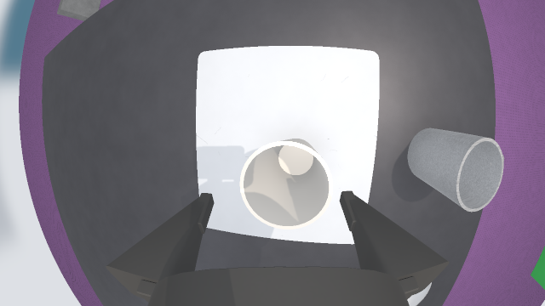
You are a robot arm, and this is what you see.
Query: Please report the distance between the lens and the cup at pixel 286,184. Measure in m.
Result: Approximately 0.230 meters.
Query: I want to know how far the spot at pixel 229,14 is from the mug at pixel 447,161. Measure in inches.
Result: roughly 12.1 inches
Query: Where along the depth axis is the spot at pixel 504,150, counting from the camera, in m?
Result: Roughly 0.700 meters from the viewpoint.
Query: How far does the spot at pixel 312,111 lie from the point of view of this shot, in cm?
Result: About 24.6 centimeters from the camera.
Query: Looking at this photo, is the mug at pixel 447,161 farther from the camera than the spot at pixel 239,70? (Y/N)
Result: N
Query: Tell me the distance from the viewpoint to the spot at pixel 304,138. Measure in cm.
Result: Maybe 25.4 centimeters.
